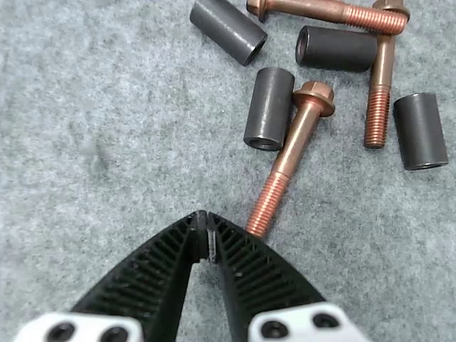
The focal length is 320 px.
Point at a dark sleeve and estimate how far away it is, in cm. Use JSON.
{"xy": [270, 107], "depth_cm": 13.8}
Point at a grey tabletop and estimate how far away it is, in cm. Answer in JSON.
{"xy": [92, 127], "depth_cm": 14.9}
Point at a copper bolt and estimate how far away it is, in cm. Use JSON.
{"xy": [293, 156], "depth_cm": 14.4}
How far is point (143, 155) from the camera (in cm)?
14.8
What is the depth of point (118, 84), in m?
0.154
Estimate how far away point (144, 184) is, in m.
0.146
